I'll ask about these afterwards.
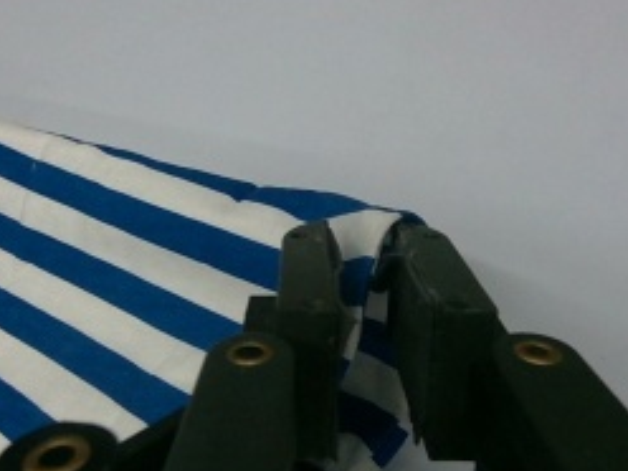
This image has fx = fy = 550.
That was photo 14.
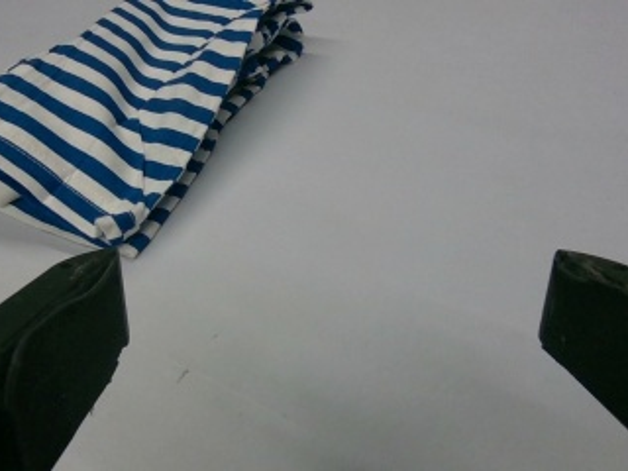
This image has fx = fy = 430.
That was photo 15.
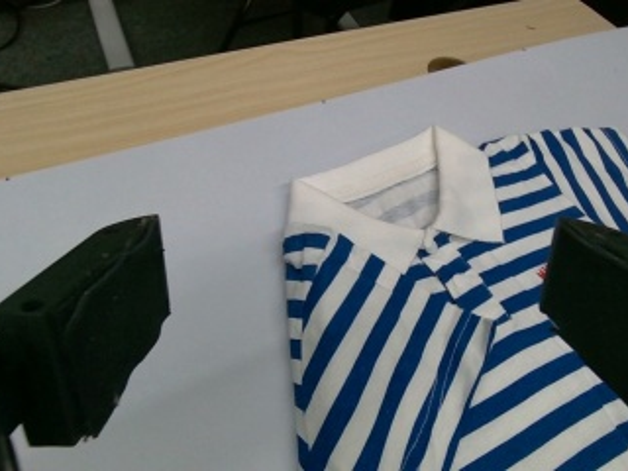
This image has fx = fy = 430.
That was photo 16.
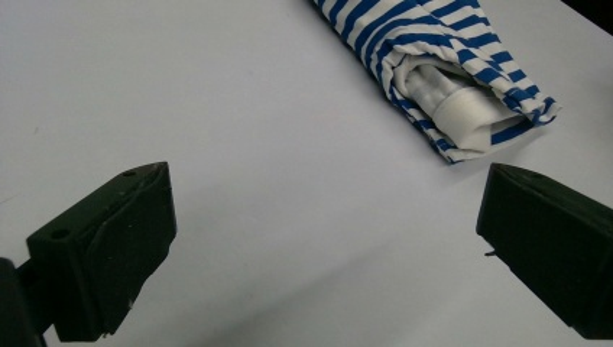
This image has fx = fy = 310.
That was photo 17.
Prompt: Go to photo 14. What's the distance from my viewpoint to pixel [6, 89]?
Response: It's roughly 211 millimetres from the lens.

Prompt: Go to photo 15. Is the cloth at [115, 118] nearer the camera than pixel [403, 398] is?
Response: no

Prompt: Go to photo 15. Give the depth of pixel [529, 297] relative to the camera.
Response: Around 172 millimetres.

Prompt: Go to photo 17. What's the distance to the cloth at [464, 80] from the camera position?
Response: Roughly 196 millimetres from the viewpoint.

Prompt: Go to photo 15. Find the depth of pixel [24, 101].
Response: Its depth is about 215 millimetres.

